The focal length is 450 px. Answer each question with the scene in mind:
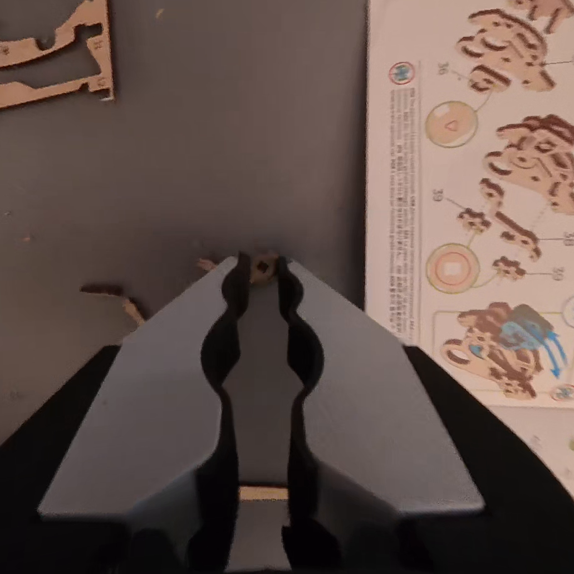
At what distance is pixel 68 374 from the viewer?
179mm

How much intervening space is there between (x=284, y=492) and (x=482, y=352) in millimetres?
85

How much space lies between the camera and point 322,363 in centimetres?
9.0

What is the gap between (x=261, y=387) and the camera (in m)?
0.165

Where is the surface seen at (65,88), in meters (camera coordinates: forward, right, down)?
(0.168, -0.084, -0.075)

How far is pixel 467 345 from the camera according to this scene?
13.9 centimetres

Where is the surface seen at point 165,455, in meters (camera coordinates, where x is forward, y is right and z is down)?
(0.071, -0.020, 0.027)

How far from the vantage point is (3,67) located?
0.178 metres

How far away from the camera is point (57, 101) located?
0.176m

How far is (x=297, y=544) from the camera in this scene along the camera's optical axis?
0.536ft

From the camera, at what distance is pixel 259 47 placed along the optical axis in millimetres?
161

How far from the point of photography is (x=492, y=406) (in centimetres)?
15.0

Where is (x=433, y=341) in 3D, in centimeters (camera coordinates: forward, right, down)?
(14.1, 4.5, 1.7)

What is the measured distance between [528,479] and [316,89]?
13.5 centimetres
